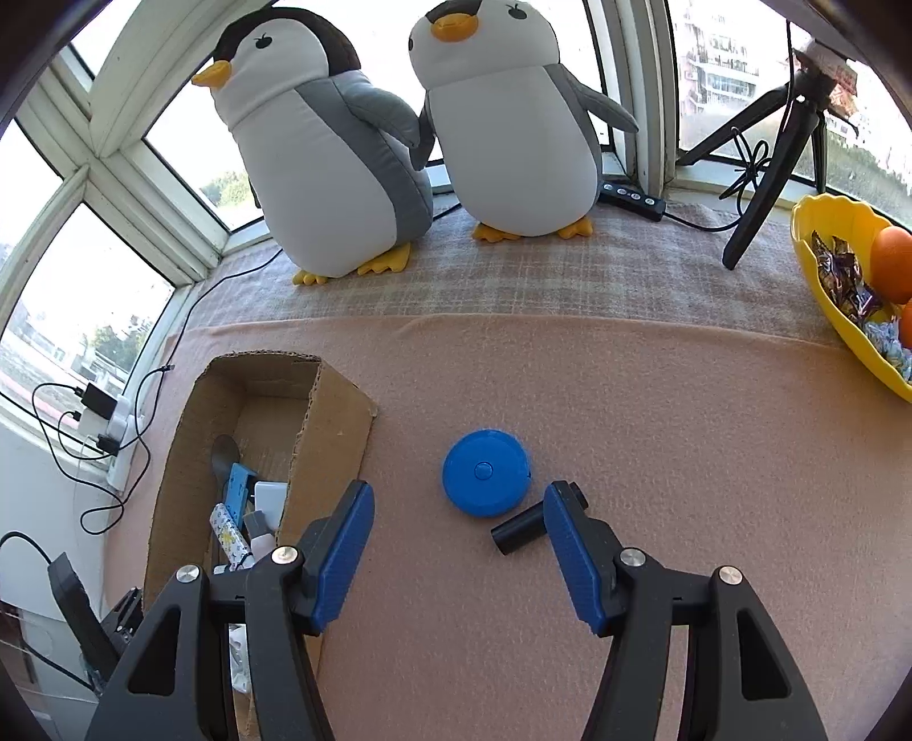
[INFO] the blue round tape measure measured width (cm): 5.0
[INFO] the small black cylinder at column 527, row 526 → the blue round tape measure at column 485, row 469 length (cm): 3.9
